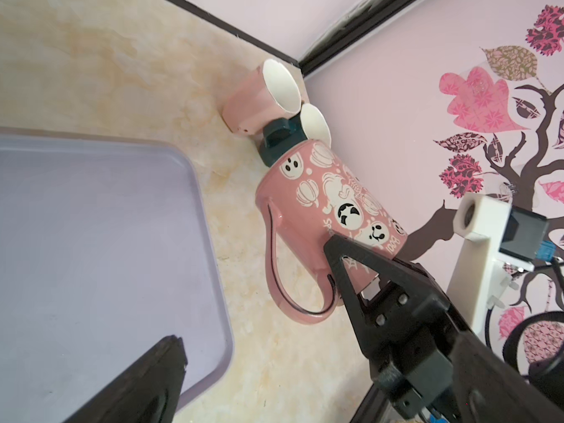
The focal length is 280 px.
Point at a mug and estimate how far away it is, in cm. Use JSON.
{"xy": [265, 98], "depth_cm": 39.8}
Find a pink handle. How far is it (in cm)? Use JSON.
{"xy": [298, 314], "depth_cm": 20.0}
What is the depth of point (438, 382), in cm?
16.8
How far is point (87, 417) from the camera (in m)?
0.064
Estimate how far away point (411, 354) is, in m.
0.181
